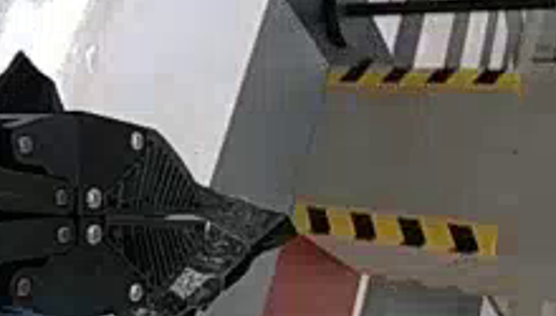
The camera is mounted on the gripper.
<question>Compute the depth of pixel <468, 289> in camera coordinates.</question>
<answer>239.9 centimeters</answer>
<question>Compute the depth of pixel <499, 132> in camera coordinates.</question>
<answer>190.8 centimeters</answer>
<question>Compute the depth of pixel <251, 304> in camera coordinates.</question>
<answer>190.0 centimeters</answer>
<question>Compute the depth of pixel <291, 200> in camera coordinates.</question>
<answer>219.2 centimeters</answer>
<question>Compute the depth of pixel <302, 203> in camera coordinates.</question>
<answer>218.0 centimeters</answer>
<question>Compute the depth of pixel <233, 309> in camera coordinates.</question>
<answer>179.9 centimeters</answer>
